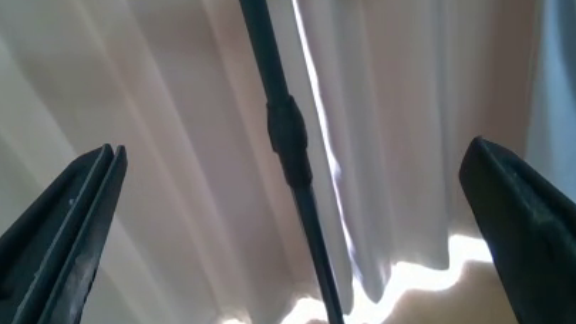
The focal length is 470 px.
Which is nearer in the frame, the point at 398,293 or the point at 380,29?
the point at 380,29

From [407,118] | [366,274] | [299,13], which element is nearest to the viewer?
[299,13]

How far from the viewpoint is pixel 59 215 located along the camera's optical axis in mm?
133

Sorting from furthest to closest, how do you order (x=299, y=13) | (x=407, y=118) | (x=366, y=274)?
(x=366, y=274), (x=407, y=118), (x=299, y=13)

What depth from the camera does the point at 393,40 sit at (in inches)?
29.87

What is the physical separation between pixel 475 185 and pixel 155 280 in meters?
0.847

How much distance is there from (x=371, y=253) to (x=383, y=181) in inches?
7.44

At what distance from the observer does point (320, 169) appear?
85.8cm

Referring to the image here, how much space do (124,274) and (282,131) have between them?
619 mm

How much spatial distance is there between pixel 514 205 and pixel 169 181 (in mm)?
690

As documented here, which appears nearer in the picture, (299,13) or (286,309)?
(299,13)

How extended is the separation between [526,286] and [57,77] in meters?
0.643

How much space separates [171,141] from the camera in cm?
72.2

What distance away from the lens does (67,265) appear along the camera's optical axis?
0.126 meters

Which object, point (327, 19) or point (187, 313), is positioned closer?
point (327, 19)

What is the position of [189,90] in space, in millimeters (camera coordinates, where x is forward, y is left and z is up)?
(691, 149, 108)

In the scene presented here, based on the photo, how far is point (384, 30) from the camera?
74.8cm

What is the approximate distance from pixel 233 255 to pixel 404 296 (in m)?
0.475

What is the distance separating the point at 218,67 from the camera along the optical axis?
0.704 metres

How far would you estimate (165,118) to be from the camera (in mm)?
694

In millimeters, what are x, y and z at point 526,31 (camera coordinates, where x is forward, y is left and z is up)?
(799, -393, 215)

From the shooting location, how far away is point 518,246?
142 mm

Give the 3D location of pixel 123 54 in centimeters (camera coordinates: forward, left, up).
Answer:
(62.0, 22.5, 14.6)
